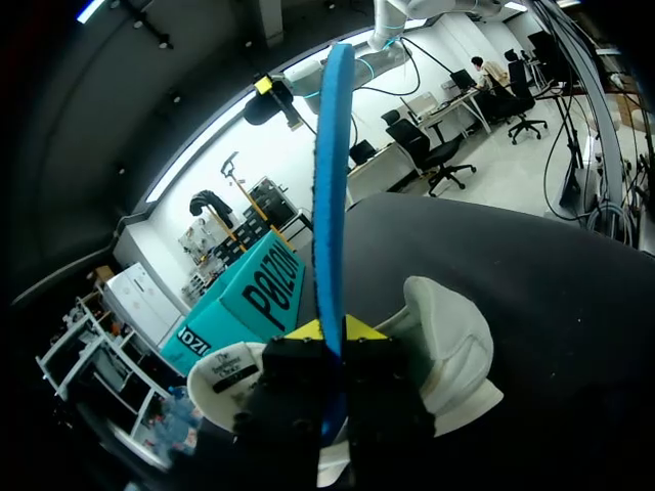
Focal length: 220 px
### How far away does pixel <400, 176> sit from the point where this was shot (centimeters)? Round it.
About 325 centimeters.

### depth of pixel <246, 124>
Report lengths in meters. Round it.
About 2.70 meters.

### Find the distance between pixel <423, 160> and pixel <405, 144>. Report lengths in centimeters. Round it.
About 26 centimeters.

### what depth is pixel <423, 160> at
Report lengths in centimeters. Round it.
About 213 centimeters.

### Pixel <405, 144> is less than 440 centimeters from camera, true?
Yep.

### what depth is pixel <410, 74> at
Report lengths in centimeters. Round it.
About 271 centimeters.

